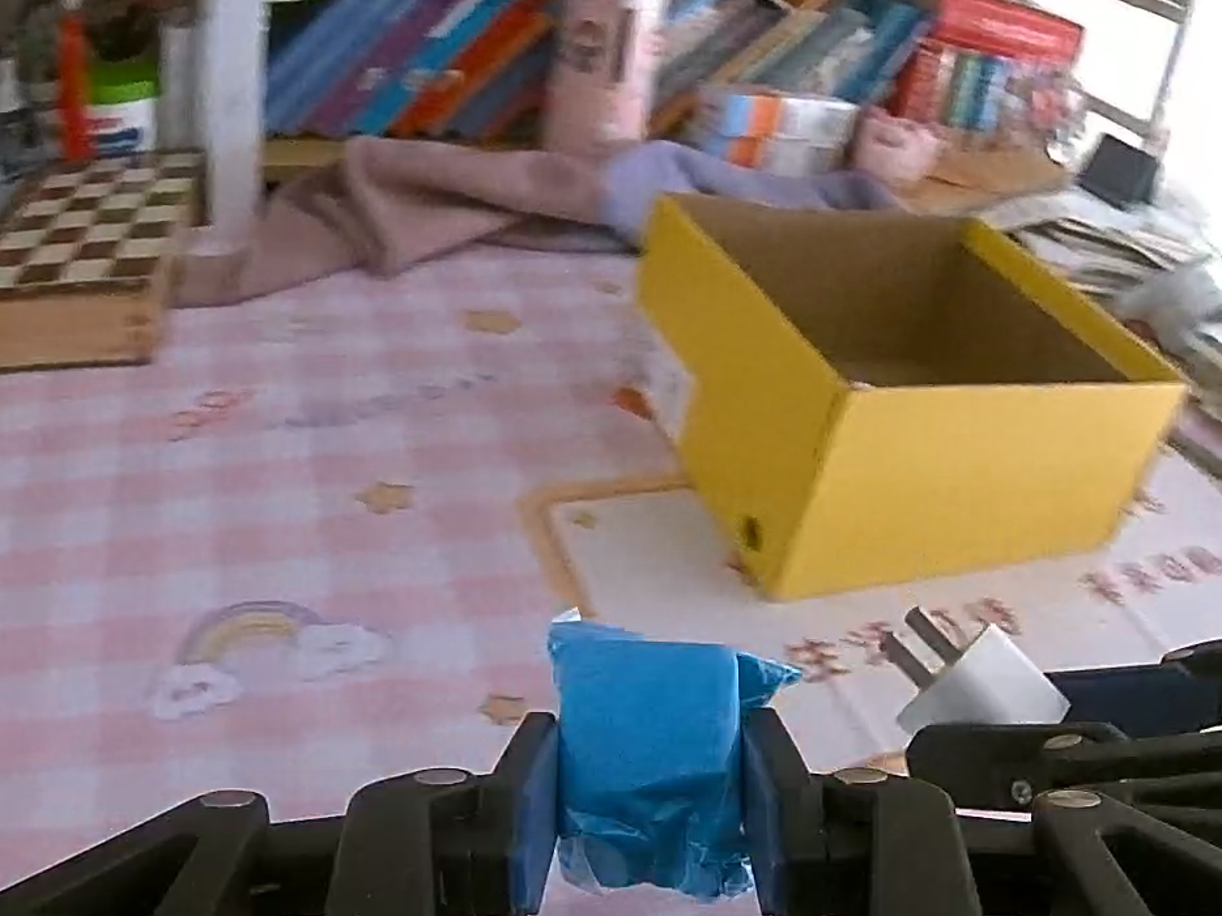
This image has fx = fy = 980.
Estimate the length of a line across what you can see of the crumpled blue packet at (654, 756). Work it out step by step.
Physical span ≈ 4.0 cm
Edge pixels: (631, 887), (676, 641)
Span in pixels = √((676 - 631)² + (887 - 641)²) = 250 px
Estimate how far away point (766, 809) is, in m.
0.11
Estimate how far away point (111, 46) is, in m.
0.71
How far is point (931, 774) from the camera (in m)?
0.20
